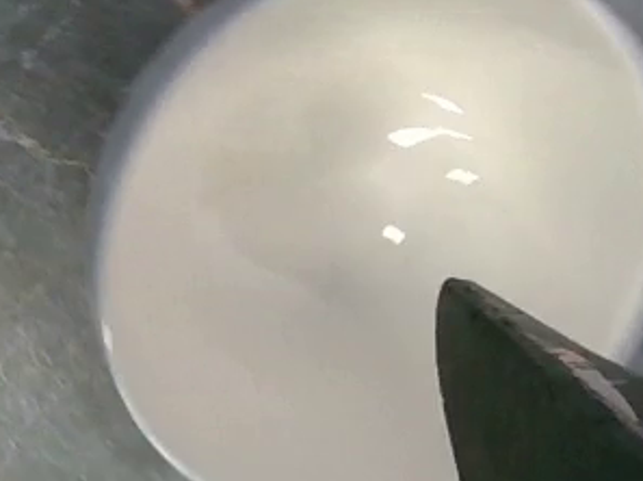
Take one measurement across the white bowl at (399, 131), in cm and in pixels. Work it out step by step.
Actual span ~ 11.5 cm
Edge pixels: (139, 424), (610, 14)
Apparent span = sqrt((610 - 139)**2 + (424 - 14)**2) = 624 px
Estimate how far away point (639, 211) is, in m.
0.194
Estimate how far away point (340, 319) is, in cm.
21.7
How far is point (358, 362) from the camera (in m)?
0.211
